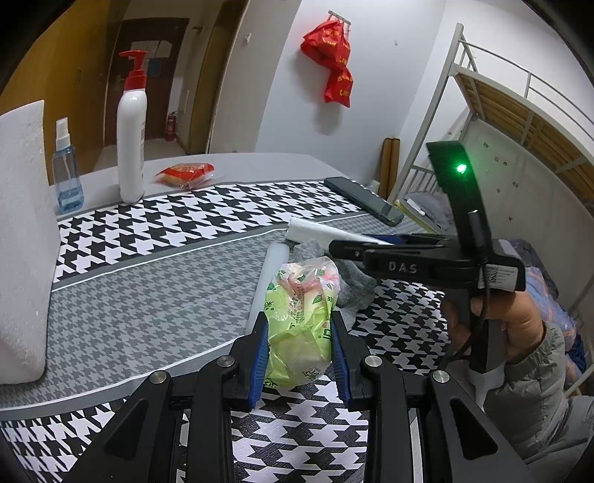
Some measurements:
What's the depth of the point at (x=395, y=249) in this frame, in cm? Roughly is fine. Looking through the camera, the point at (x=395, y=249) is about 16 centimetres away.
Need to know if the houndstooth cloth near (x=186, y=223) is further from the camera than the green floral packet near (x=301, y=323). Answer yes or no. yes
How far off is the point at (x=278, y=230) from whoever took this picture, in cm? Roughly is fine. The z-distance from the camera to the point at (x=278, y=230) is 27 centimetres.
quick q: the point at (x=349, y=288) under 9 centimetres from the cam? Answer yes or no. no
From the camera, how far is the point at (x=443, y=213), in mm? The z-distance from the camera to the point at (x=443, y=213) is 1417 millimetres.
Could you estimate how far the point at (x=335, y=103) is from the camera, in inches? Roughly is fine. The z-distance from the camera to the point at (x=335, y=103) is 52 inches.
